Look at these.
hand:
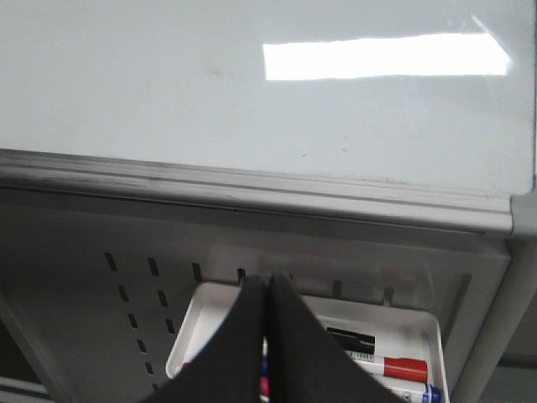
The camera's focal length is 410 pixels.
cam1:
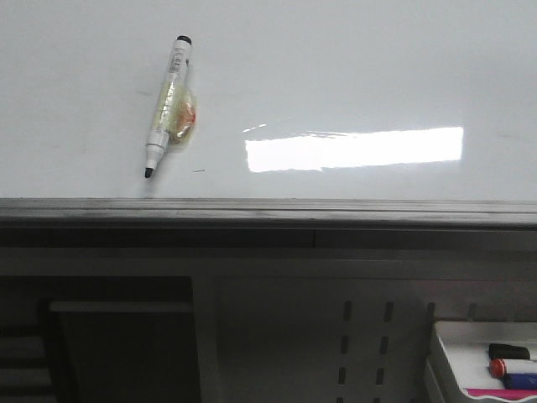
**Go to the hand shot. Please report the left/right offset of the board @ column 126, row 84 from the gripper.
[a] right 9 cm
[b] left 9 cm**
[b] left 9 cm

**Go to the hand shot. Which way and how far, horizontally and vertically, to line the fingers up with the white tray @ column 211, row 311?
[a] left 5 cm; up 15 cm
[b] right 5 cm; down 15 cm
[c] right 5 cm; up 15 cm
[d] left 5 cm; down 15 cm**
[d] left 5 cm; down 15 cm

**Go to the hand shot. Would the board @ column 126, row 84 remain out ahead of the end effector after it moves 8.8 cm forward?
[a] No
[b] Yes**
[b] Yes

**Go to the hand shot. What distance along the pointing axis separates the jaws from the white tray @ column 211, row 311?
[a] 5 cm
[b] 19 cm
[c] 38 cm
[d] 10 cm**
[b] 19 cm

